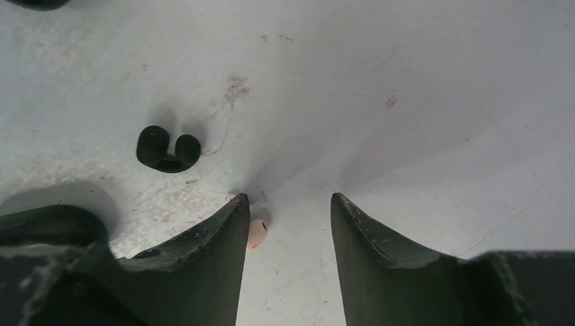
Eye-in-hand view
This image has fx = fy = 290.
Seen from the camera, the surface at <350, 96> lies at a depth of thirteen centimetres.
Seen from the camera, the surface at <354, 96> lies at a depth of thirteen centimetres.
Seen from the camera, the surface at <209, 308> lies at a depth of eight centimetres.
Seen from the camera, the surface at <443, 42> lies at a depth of thirteen centimetres.
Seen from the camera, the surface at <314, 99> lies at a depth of thirteen centimetres.
